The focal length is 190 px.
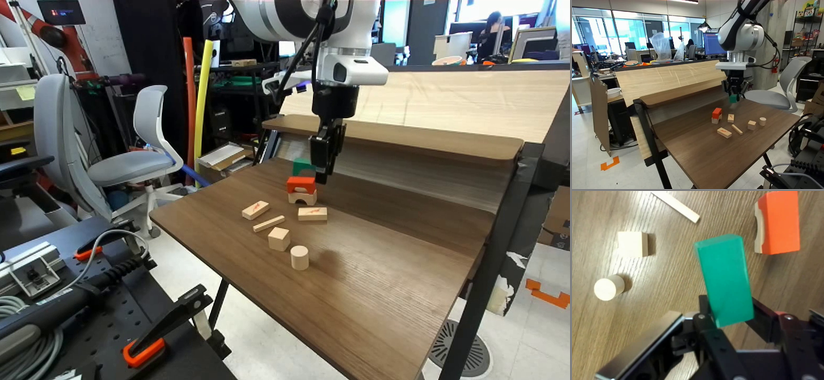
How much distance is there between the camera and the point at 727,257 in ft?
0.425

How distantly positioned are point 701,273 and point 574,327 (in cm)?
20.3

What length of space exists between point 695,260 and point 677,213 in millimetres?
63

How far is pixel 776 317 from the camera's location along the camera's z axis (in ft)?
0.415

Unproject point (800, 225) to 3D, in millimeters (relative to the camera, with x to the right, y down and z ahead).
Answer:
(129, -76, 245)

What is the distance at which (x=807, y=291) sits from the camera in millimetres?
262

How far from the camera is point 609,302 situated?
0.897 ft

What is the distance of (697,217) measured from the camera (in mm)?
239

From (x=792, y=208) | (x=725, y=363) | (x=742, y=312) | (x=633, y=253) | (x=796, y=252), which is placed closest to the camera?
(x=725, y=363)

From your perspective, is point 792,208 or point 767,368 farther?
point 792,208

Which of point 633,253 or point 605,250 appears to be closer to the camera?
point 633,253

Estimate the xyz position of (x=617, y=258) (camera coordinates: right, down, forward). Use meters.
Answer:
(-0.108, -0.037, 0.260)

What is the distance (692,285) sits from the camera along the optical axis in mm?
265

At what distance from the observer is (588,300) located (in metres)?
0.273

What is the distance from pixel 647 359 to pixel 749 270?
201mm

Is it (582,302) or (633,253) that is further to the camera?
(582,302)

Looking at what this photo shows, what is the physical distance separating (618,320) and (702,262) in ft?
0.660

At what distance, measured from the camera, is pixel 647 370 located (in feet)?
0.292

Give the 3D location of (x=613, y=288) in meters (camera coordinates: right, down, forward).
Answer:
(-0.105, 0.003, 0.239)

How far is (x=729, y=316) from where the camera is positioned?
0.140 m

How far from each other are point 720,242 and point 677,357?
7.8 cm

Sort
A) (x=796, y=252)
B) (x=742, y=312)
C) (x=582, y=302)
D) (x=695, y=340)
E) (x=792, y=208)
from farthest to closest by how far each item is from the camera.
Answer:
(x=582, y=302) > (x=796, y=252) > (x=792, y=208) > (x=742, y=312) > (x=695, y=340)

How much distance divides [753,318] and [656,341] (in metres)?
0.077
